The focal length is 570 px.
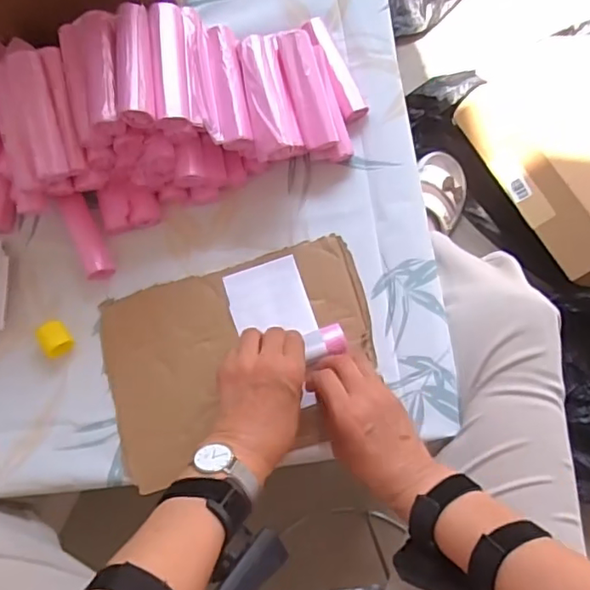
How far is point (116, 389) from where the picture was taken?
0.586 meters

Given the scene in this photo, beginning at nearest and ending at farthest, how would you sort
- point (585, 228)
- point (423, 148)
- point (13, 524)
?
point (13, 524)
point (585, 228)
point (423, 148)

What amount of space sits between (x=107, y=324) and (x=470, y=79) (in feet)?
2.749

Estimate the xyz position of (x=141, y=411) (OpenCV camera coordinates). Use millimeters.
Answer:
(-156, 118, 580)

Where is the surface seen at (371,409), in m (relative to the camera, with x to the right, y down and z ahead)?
(0.065, 0.098, 0.489)

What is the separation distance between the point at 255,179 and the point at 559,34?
0.909 metres

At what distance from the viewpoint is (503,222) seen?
41.24 inches

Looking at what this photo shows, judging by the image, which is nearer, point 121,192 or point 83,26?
point 83,26

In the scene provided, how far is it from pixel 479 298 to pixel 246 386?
27.9 cm

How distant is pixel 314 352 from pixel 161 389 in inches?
6.44

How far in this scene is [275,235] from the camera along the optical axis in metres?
0.620

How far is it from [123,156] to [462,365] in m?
0.399

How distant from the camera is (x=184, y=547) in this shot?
38.5 cm

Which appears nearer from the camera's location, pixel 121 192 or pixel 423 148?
pixel 121 192

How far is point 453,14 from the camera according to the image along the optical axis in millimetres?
1185

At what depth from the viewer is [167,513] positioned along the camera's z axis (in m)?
0.398

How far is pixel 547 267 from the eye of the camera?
1004 millimetres

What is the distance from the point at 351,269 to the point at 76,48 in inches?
13.57

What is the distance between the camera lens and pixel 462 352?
592mm

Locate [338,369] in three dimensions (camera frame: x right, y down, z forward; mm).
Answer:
(40, 68, 520)

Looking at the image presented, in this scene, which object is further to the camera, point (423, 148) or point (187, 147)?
point (423, 148)

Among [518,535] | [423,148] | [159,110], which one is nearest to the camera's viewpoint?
[518,535]

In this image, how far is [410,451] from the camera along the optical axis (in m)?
0.491
